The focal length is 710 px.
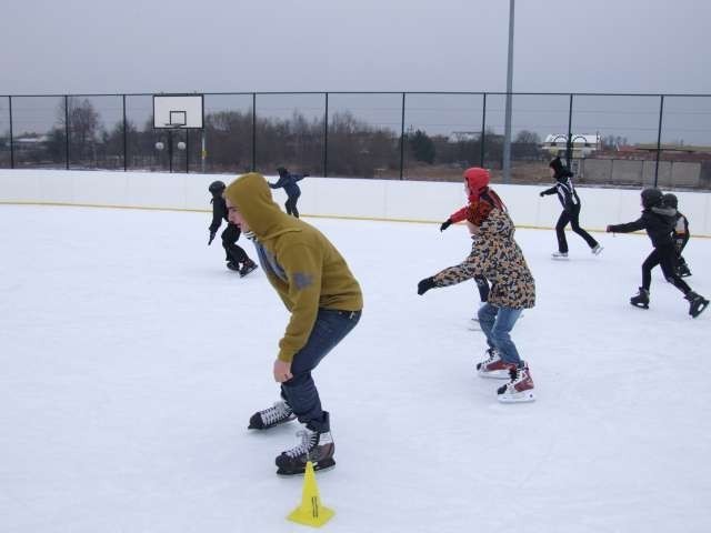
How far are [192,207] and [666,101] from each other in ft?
35.8

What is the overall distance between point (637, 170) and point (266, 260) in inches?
740

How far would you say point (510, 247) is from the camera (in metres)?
4.20

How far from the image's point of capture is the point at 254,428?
3.77m

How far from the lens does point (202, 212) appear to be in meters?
16.1

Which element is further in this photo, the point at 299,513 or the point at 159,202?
the point at 159,202

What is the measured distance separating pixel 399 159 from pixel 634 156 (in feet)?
20.9

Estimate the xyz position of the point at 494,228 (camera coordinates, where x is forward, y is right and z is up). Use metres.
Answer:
(4.18, 0.82, 0.23)

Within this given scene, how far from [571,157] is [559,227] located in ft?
21.7

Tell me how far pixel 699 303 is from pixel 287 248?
17.1ft

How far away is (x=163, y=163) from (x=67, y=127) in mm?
2724

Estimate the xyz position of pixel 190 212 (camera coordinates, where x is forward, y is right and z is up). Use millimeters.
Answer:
(16109, -3751, 1225)

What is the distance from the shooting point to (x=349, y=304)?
10.2 feet

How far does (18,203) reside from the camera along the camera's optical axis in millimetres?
17578

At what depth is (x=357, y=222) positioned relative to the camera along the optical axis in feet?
48.1

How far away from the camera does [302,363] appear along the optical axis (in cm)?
307

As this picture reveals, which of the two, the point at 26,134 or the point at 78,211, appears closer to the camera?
the point at 78,211

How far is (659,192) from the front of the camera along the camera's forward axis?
21.1 feet

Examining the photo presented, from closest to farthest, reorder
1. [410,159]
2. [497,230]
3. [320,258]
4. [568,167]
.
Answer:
[320,258]
[497,230]
[568,167]
[410,159]

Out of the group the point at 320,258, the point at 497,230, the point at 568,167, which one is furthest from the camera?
the point at 568,167

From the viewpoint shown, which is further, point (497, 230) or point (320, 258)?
point (497, 230)

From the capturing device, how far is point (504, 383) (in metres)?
4.63

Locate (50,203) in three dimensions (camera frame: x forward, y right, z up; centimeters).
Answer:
(1753, -754, 155)
